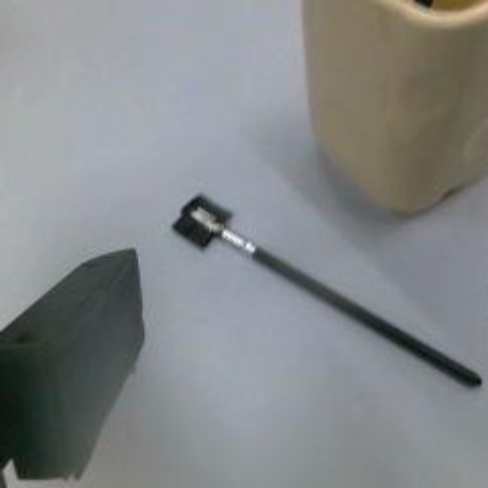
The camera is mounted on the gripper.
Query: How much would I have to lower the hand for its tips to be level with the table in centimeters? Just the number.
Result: 9
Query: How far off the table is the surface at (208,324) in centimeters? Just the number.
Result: 0
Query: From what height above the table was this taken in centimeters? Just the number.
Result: 19
